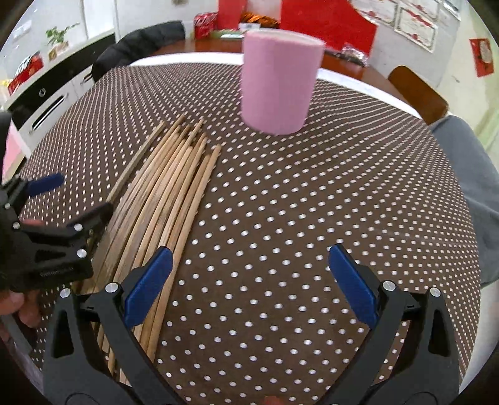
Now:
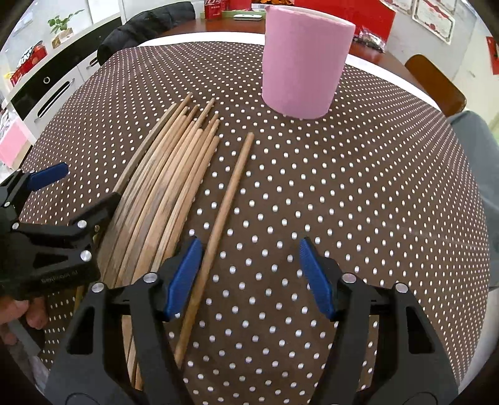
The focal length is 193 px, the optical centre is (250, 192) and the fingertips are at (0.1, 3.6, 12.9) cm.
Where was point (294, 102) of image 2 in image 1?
[269, 119]
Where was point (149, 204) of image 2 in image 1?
[143, 215]
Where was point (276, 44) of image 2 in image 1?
[251, 66]
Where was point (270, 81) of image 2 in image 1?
[247, 101]
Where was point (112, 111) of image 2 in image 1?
[106, 127]
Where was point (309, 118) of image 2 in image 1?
[284, 133]
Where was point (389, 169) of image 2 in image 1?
[363, 176]
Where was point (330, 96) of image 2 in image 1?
[303, 112]
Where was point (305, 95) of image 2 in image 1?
[279, 113]
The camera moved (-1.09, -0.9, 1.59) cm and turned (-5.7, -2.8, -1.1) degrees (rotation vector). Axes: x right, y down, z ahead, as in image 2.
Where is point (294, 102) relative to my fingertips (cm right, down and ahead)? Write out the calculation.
Same point in image 1: (269, 119)
Lens distortion: too large to triangulate
Estimated depth ~ 17.2 cm
Right of the camera ~ 4.3 cm
Down from the camera ~ -8.9 cm
Offset = (right, down, depth) - fingertips = (4.3, -8.9, 17.2) - (0.1, 3.6, 12.9) = (4.2, -12.5, 4.3) cm
Between the fingers? no
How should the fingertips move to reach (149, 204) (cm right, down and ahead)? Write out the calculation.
Same point in image 1: (143, 215)
Lens distortion: too large to triangulate
Estimated depth ~ 13.0 cm
Right of the camera ~ -7.5 cm
Down from the camera ~ 0.9 cm
Offset = (right, down, depth) - fingertips = (-7.5, 0.9, 13.0) - (0.1, 3.6, 12.9) = (-7.6, -2.7, 0.1) cm
Between the fingers? no
